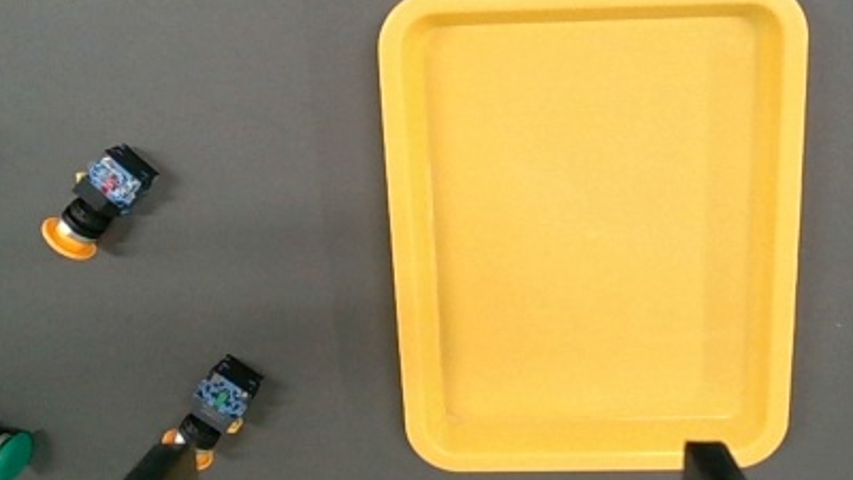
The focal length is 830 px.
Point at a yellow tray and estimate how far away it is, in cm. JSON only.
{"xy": [596, 225], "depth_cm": 56.4}
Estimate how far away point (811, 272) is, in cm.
56.7
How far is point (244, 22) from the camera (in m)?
0.547
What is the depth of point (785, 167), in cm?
53.2
